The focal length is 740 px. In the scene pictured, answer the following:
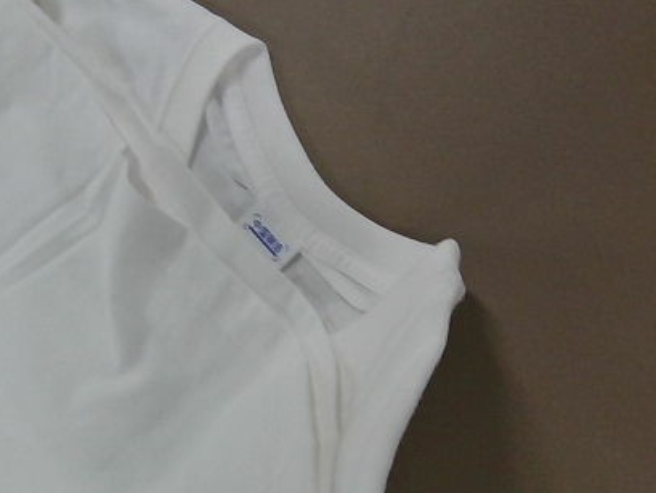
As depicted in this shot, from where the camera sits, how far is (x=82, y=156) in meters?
0.371

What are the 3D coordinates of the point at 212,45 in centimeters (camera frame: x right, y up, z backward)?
(-5.5, 9.6, -35.2)

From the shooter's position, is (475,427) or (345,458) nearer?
(345,458)

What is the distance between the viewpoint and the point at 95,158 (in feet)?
1.209

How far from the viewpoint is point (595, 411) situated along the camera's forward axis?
0.303m

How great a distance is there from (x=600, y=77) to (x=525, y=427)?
0.146 meters

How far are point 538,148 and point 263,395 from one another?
15.7 cm

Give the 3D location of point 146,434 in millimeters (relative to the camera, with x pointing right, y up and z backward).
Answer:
(-86, -89, -348)

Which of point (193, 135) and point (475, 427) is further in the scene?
point (193, 135)

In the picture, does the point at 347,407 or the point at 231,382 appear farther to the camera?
the point at 231,382

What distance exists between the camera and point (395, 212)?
329 millimetres

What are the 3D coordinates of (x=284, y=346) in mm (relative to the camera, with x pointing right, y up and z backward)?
(-19, -44, -330)

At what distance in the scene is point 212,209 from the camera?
0.348 m

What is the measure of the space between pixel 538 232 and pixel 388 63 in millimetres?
98

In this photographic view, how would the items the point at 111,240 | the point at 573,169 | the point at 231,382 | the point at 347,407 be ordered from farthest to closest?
the point at 111,240, the point at 231,382, the point at 573,169, the point at 347,407

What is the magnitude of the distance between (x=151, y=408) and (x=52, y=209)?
11.5 cm

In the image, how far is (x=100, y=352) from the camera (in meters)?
0.360

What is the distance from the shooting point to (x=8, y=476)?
36.9 centimetres

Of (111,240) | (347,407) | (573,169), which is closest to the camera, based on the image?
(347,407)

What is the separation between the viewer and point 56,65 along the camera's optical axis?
37.6cm

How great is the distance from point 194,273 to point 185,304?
1.5 centimetres

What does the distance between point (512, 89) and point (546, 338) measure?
0.105 metres

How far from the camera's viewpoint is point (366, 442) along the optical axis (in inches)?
8.53
